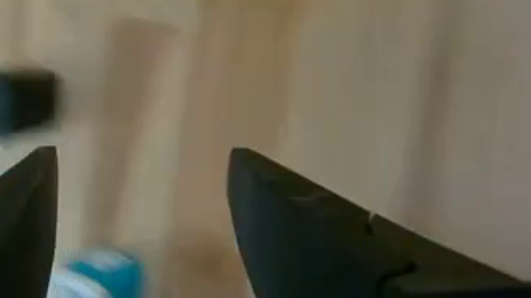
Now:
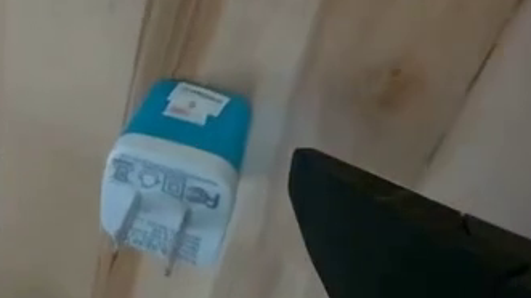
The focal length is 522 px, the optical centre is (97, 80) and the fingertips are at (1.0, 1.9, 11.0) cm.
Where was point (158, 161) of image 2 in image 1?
[75, 288]
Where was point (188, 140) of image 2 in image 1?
[99, 279]
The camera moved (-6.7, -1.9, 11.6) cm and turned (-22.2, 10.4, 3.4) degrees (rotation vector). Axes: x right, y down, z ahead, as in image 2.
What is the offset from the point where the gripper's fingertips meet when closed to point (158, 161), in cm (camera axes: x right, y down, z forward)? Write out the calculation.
Match in image 1: (75, 288)
Lens distortion: small
Corrected for the turn = (75, 288) rotated by (22.2, -10.4, -3.4) degrees = (-12, 81)
Shift in x = -12 - 158 = -170 px
Pixels from centre = -12 - 97 = -109 px
Depth = (focal length * move right - pixels from centre * move ahead) / shift = (522 * (-6.7) - (-109) * 11.6) / (-170) = (-3497.4 - (-1264.4)) / (-170) = -2233 / (-170) = 13.1 cm
Right of the camera = (x - centre x) * depth / focal length = (158 - 97) * 13.1 / 522 = 1.5 cm
Down from the camera = (y - centre y) * depth / focal length = (161 - 80) * 13.1 / 522 = 2.0 cm
From the fingertips = (right, down, depth) - fingertips = (1.5, 2.0, 13.1) - (1.0, 1.9, 11.0) = (0.5, 0.1, 2.1) cm
Would the fingertips close on that exact spot? no
